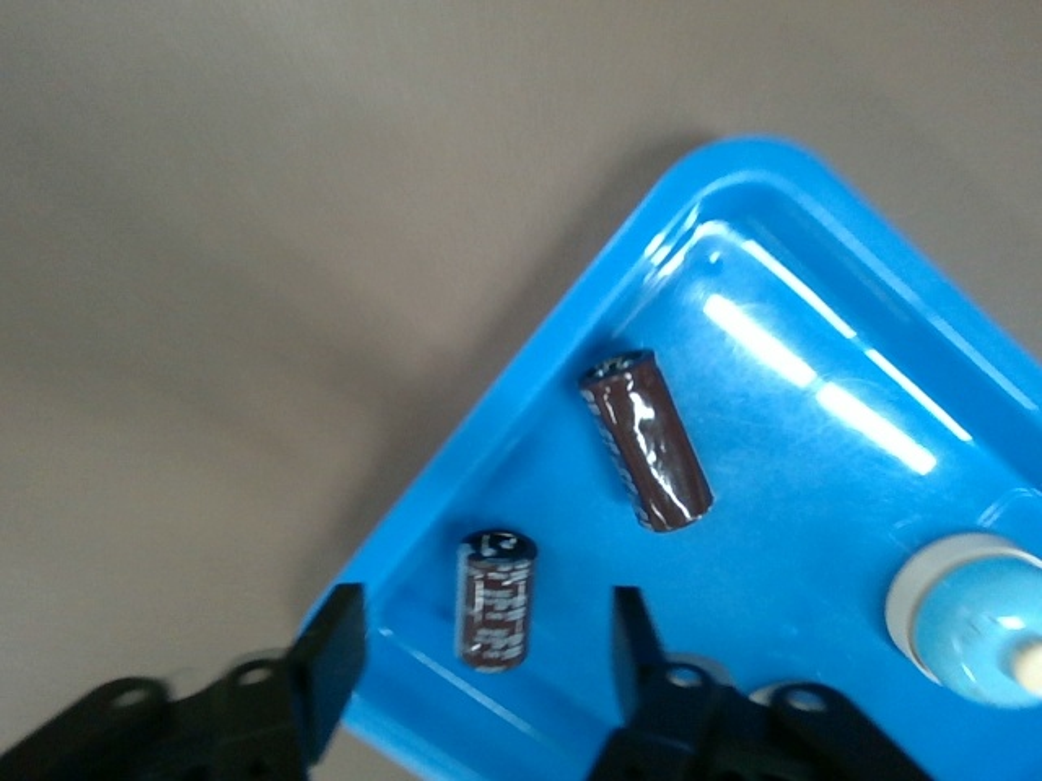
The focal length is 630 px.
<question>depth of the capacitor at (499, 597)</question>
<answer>23.0cm</answer>
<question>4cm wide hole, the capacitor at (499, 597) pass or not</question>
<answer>yes</answer>
